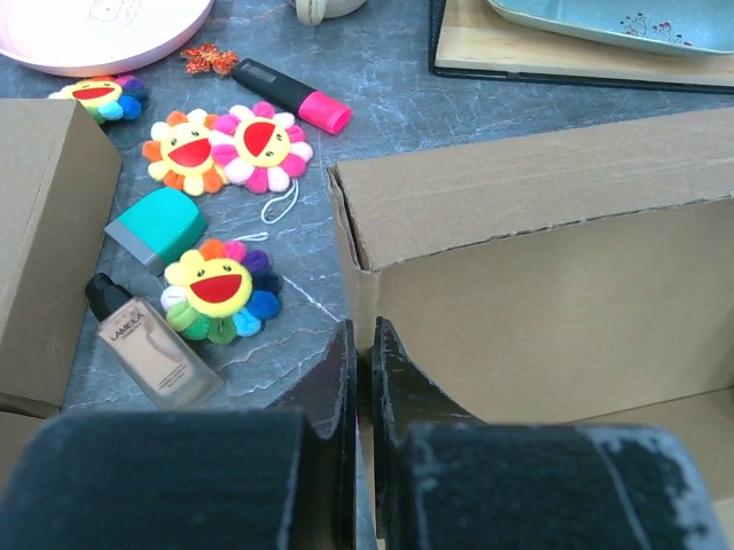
What is the depth value of the back wall at 551,309?
A. 34 cm
B. 59 cm
C. 103 cm
D. 19 cm
D

What's the straight distance from the back wall at 551,309 over to the point at 630,103?
A. 28 cm
B. 15 cm
A

Let me know the depth of the point at 227,56.
A. 37 cm
B. 57 cm
A

How far back from the lens is the point at 279,96?
A. 35 cm
B. 24 cm
C. 51 cm
A

Measure the straight-line distance from the point at 279,96 to the point at 305,63.
A. 6 cm
B. 3 cm
C. 1 cm
A

Tell me the distance from the camera to the point at 185,340.
A. 13 cm
B. 3 cm
C. 28 cm
D. 6 cm
C

